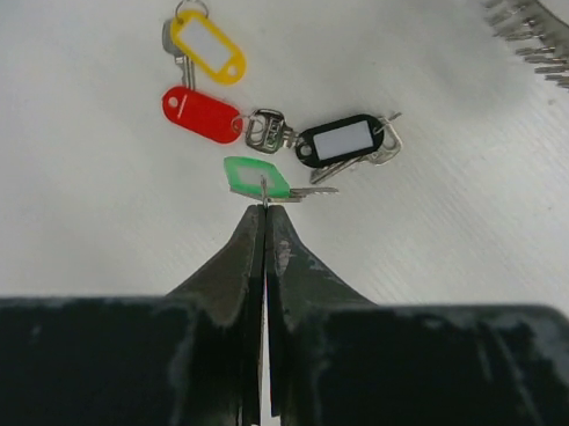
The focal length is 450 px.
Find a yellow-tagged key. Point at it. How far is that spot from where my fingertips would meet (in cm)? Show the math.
Where the fingertips would meet: at (265, 213), depth ≈ 14.9 cm
Yellow-tagged key: at (194, 34), depth ≈ 24.7 cm
Ahead = object depth - fingertip depth = 24.7 - 14.9 = 9.8 cm
Right of the fingertips ≈ -4.0 cm
Down from the fingertips ≈ -8.5 cm
Straight-line distance = √(ahead² + right² + down²) = √(9.8² + (-4.0)² + (-8.5)²) = 13.6 cm
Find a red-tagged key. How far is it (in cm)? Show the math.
Position in the image: (208, 116)
Edge pixels: (164, 97), (241, 131)
Apparent size = √((241 - 164)² + (131 - 97)²) = 84 px
Physical size ≈ 4.8 cm
Distance = focal length · physical size / apparent size = 450 · 4.8 / 84 = 25.7 cm
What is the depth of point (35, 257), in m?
0.284
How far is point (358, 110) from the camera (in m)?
0.242
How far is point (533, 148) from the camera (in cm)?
23.2
